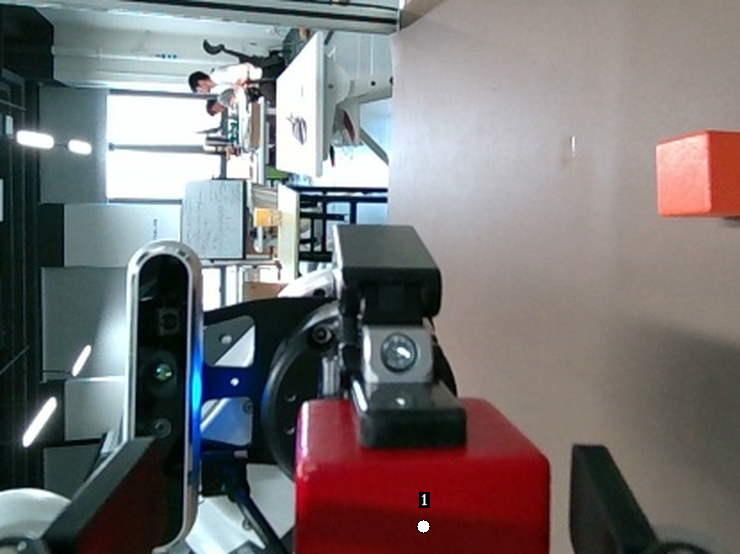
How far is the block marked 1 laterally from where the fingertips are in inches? Around 0.5 inches to the right.
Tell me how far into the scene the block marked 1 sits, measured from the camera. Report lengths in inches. The block marked 1 sits about 6.0 inches away.
